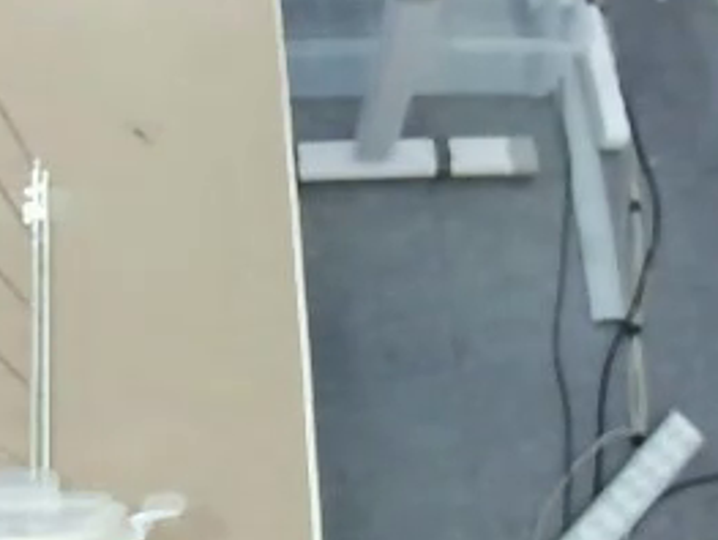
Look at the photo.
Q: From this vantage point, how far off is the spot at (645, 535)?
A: 1.44 m
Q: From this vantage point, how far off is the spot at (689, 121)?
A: 1.77 m
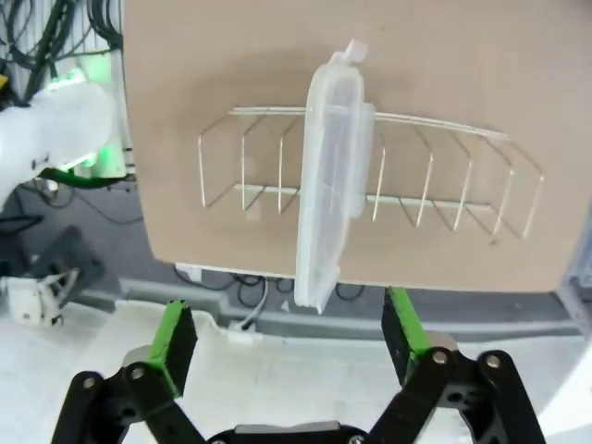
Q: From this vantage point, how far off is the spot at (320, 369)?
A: 1.49 m
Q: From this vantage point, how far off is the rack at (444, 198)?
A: 0.36 m
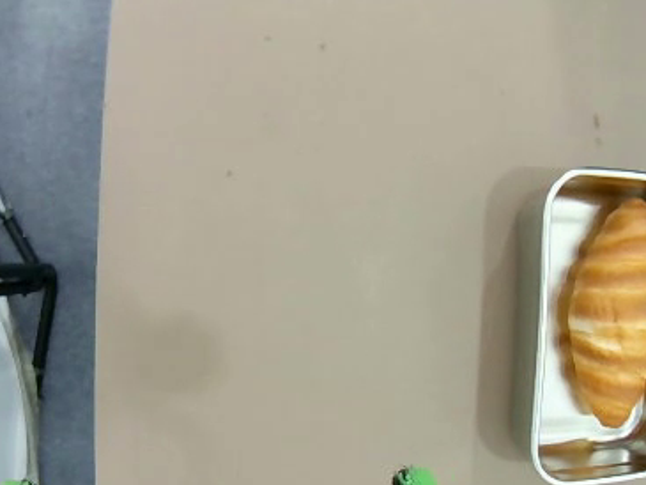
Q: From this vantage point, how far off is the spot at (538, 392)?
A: 0.36 m
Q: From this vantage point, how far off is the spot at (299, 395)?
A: 0.38 m
